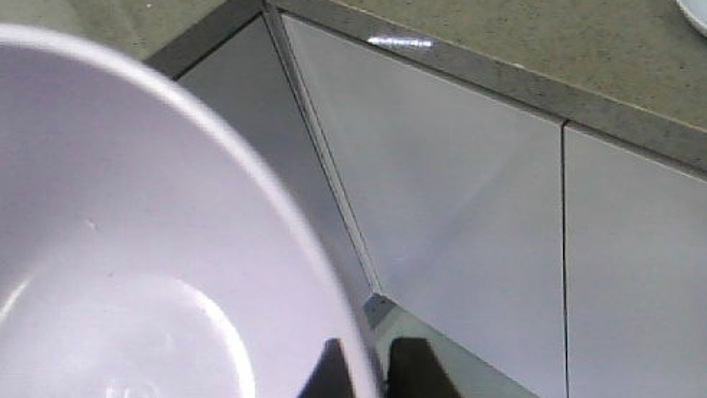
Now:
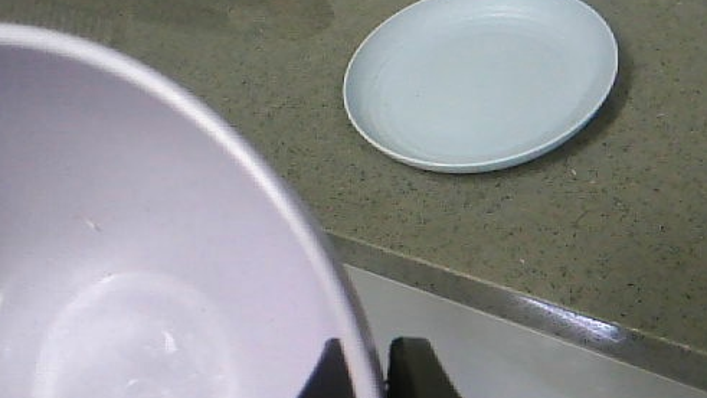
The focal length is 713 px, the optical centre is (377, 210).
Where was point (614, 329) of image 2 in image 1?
out of view
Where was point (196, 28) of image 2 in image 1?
out of view
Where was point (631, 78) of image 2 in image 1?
out of view
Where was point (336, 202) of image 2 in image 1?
[653, 84]
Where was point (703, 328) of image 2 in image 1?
out of view
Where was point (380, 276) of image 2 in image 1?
[685, 164]
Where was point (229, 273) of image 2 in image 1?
moved
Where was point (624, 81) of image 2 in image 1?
out of view
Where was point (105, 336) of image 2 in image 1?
moved
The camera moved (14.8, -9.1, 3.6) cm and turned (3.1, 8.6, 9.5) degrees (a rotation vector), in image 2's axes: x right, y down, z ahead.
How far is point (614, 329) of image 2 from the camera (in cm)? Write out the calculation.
In image 1: out of view, so can't triangulate
Depth by eye ≈ 45.9 cm
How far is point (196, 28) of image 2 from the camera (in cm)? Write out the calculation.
In image 1: out of view, so can't triangulate
Depth by eye ≈ 78.3 cm
